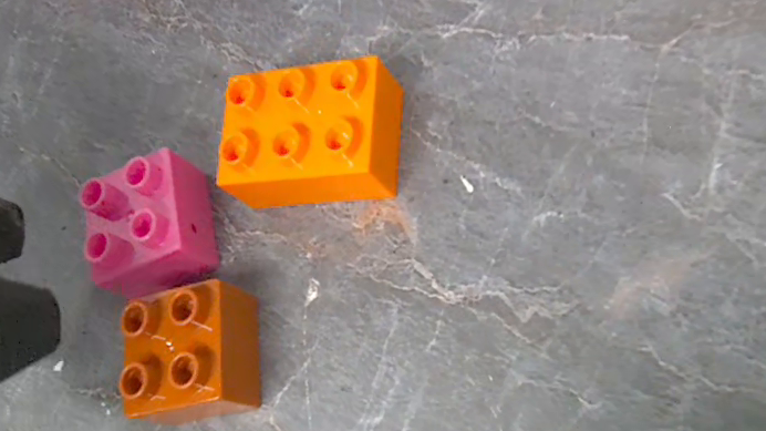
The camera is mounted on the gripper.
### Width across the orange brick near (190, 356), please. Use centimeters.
Approximately 4 centimeters.

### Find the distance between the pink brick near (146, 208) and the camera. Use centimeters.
Approximately 21 centimeters.

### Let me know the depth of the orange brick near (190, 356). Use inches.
Approximately 8 inches.

